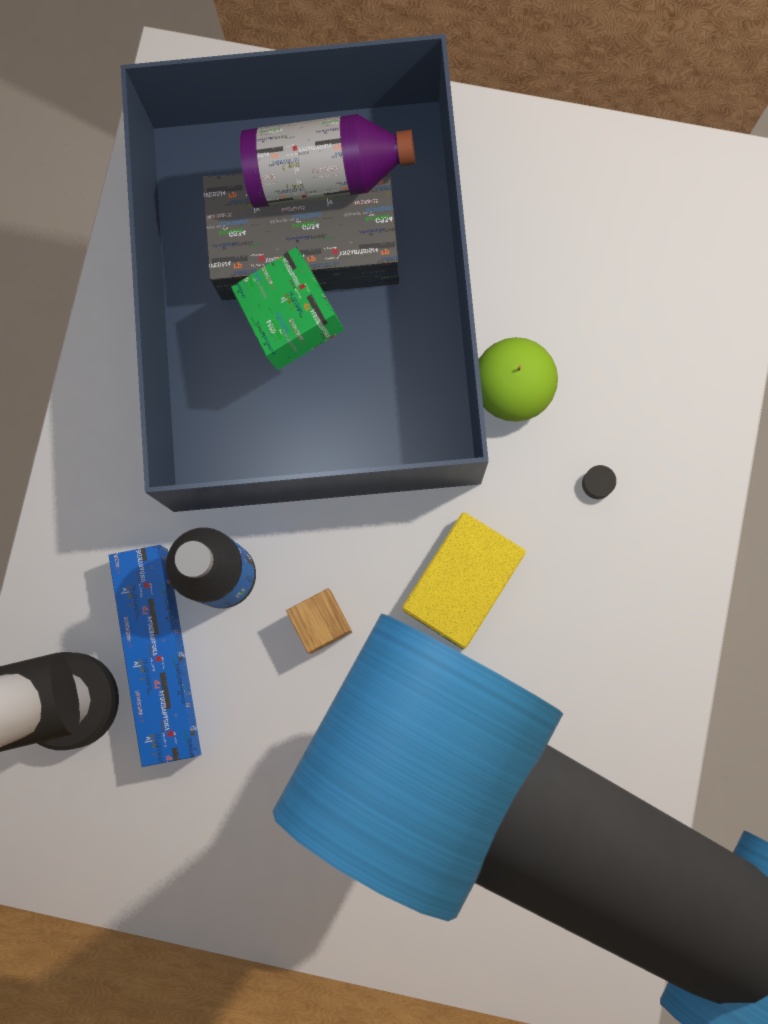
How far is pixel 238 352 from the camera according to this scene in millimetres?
1140

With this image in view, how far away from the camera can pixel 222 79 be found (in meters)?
1.094

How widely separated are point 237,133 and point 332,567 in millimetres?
454

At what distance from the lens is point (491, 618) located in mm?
1099

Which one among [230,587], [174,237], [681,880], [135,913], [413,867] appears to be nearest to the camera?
[413,867]

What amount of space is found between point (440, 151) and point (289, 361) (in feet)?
0.966

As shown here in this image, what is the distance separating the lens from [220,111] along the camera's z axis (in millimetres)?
1154

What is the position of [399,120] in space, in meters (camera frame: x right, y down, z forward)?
(0.016, -0.397, 1.170)

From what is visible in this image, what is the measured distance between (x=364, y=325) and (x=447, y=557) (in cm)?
24.8

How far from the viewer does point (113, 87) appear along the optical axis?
7.244 ft

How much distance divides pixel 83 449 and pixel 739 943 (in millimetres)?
768

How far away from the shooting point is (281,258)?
1.056 meters

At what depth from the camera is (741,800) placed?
1987mm

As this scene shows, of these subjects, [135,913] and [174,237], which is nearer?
[135,913]

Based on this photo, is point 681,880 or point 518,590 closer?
point 681,880

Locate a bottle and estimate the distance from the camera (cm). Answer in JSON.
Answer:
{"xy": [210, 568], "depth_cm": 97.3}

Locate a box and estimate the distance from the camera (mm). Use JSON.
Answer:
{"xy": [316, 228], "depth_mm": 1086}

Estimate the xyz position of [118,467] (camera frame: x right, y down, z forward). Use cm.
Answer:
(-26.0, -4.4, 113.0)

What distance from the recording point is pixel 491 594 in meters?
1.072
